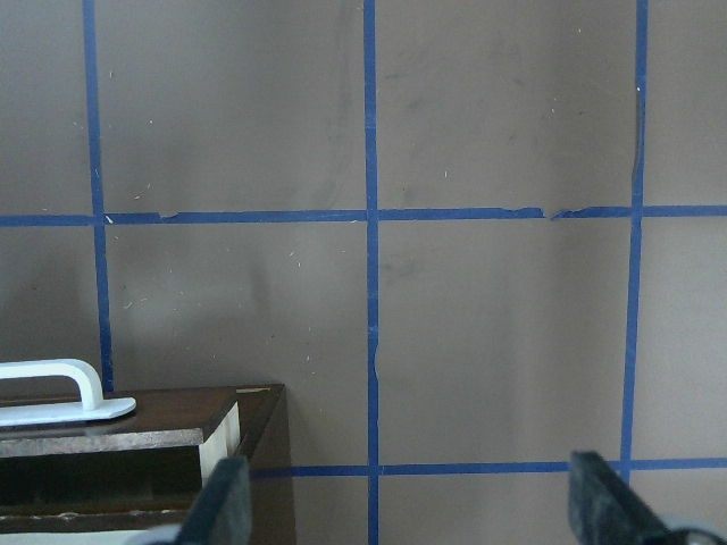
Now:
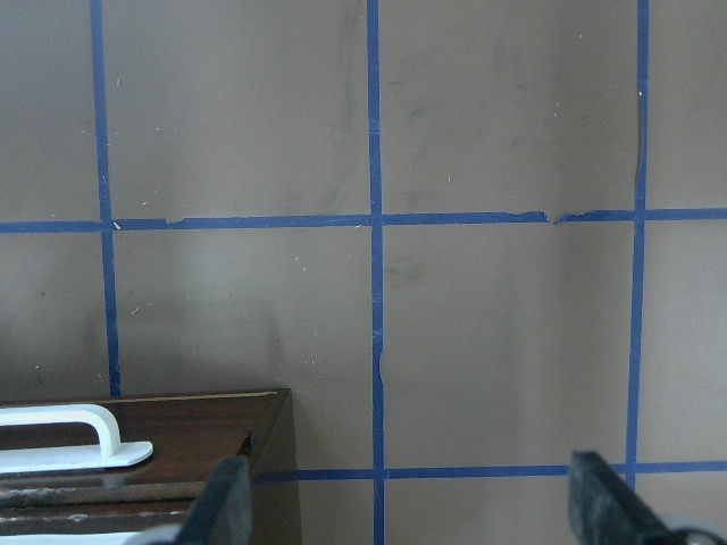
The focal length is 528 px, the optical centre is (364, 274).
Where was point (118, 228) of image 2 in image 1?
[111, 222]
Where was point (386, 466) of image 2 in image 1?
[381, 462]
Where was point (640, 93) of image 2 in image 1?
[638, 88]
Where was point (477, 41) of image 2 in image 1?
[475, 35]
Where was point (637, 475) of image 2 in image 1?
[632, 471]
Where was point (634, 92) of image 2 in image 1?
[632, 87]
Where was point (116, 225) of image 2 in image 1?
[108, 219]
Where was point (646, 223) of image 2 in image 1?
[644, 219]
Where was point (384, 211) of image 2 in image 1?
[380, 206]
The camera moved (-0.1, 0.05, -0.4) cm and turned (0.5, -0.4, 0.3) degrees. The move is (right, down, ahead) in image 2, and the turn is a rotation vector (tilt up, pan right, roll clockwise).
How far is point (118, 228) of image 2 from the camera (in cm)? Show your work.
Match in image 1: (111, 222)
Lens distortion: small
Corrected for the turn = (111, 222) rotated by (-0.5, 0.4, -0.3) degrees = (115, 228)
Disparity in x = 115 - 118 = -3 px, too small to triangulate
Depth by eye ≈ 47.4 cm
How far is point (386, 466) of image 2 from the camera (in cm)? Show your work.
Match in image 1: (381, 462)
Lens distortion: small
Corrected for the turn = (381, 462) rotated by (-0.5, 0.4, -0.3) degrees = (386, 467)
Disparity in y = 467 - 466 = 1 px, too small to triangulate
Depth by eye ≈ 49.6 cm
